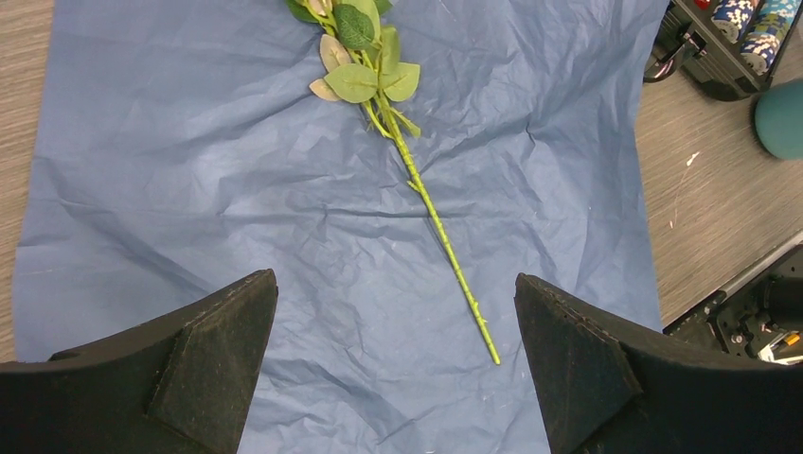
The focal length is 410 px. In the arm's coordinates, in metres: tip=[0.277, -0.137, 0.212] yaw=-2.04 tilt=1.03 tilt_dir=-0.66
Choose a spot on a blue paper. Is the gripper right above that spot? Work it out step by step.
Blue paper: pixel (210, 177)
Going straight down, the gripper lands at: (325, 279)
Error right in the picture ≈ -0.090 m
Error up in the picture ≈ 0.079 m
Picture right, in the arm's axes = (cos(yaw), sin(yaw)) = (cos(-2.04), sin(-2.04)) = (-0.452, -0.892)
Picture up, in the arm's axes = (-sin(yaw), cos(yaw)) = (0.892, -0.452)
Move = error right × picture right + error up × picture up = -0.090 × (-0.452, -0.892) + 0.079 × (0.892, -0.452) = (0.111, 0.045) m
Goal = tip + move = (0.277, -0.137) + (0.111, 0.045) = (0.388, -0.092) m
Length of the move = √(0.111² + 0.045²) = 0.120 m
Lined up (within 0.02 m)? 0.120 ≥ 0.02, so no
